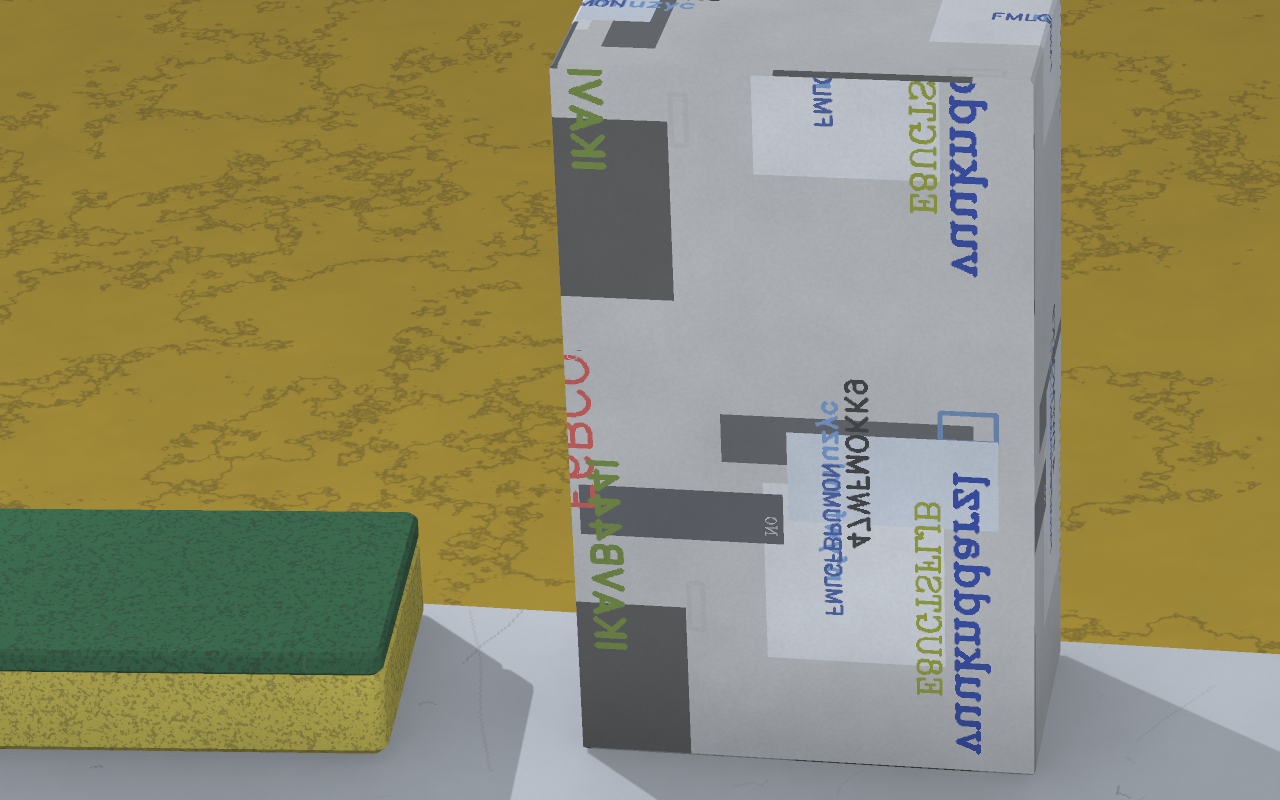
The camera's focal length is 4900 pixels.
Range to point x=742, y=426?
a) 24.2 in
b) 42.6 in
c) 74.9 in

b)

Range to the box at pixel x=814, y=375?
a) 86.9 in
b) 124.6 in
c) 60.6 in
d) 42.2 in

d)

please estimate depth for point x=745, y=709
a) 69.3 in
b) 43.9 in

b)

